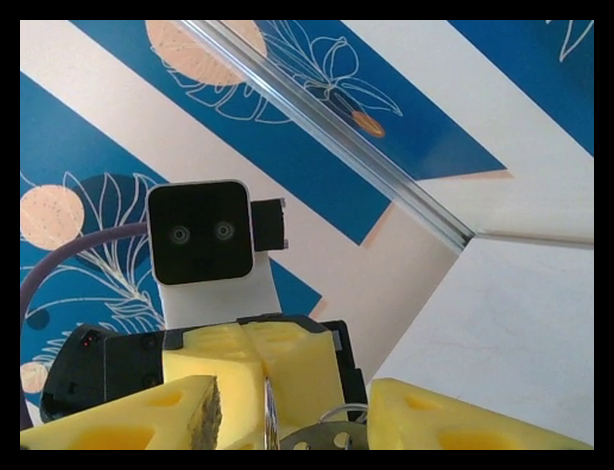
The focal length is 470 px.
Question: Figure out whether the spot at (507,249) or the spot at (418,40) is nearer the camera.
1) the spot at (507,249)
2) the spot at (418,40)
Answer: 2

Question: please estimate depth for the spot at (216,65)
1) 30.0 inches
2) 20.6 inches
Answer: 1

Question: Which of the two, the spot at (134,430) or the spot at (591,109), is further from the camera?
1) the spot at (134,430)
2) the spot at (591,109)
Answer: 2

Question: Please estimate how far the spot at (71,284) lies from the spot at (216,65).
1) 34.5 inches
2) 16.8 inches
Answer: 2

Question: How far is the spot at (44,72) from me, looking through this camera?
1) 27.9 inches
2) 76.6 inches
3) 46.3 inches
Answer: 1

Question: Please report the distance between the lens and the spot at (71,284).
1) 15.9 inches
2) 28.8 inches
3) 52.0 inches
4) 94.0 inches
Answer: 2

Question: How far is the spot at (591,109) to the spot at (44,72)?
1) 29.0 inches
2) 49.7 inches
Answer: 1

